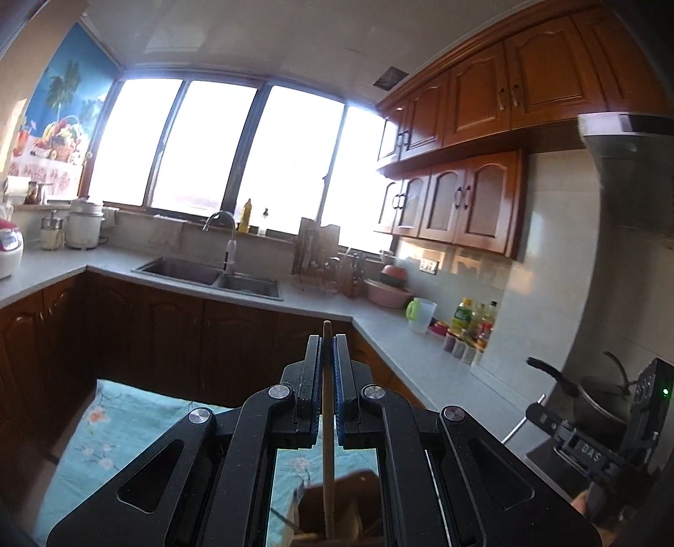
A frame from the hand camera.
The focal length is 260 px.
Question: Could you estimate how far the spot at pixel [150, 140] is from the camera in feet? Just the number.
Answer: 4.8

Question: Could you estimate how far the spot at pixel [308, 169] is from the camera in feet? Just the number.
Answer: 6.0

Question: Could you estimate how far the spot at pixel [480, 203] is from the camera in feet? Just the number.
Answer: 3.0

Question: Could you estimate how far the spot at pixel [255, 160] is from the camera in feet? Just the number.
Answer: 5.6

Question: Could you estimate how far the spot at pixel [150, 397] is from the camera in feet? Just the number.
Answer: 1.4

Question: Could you estimate how far the spot at pixel [239, 357] is from the camera in feet? Just the number.
Answer: 3.9

Question: Looking at this photo, what's the depth of the spot at pixel [137, 163] in feet? Just the number.
Answer: 4.8

Question: Distance of the spot at pixel [137, 163] relative to the spot at pixel [480, 203] in feet? Just the number.
Answer: 7.3

